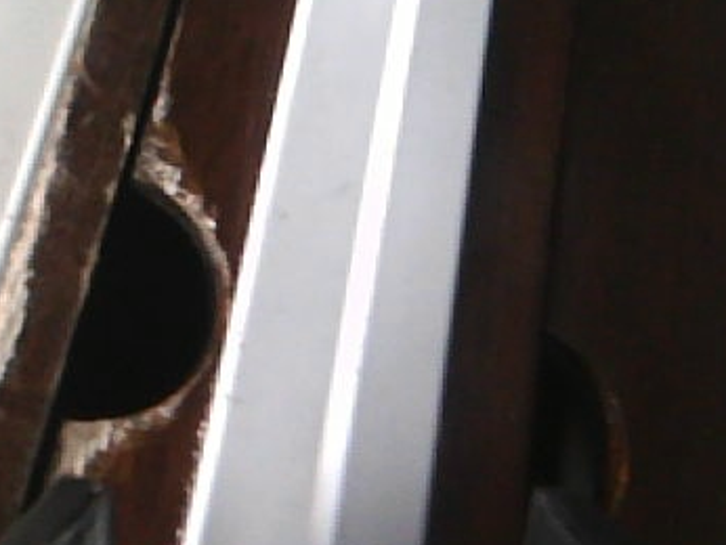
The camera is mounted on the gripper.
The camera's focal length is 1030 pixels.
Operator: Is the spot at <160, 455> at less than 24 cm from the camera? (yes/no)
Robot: Yes.
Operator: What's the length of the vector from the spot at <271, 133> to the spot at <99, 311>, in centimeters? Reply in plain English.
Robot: The vector from the spot at <271, 133> to the spot at <99, 311> has a length of 3.8 cm.
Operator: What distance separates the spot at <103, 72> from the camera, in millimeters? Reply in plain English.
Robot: The estimated depth of the spot at <103, 72> from the camera is 165 mm.
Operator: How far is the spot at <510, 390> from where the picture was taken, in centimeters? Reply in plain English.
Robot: The depth of the spot at <510, 390> is 18.2 cm.
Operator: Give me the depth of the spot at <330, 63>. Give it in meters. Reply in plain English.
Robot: Seen from the camera, the spot at <330, 63> lies at a depth of 0.166 m.
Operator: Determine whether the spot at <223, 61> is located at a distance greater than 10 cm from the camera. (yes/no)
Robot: Yes.
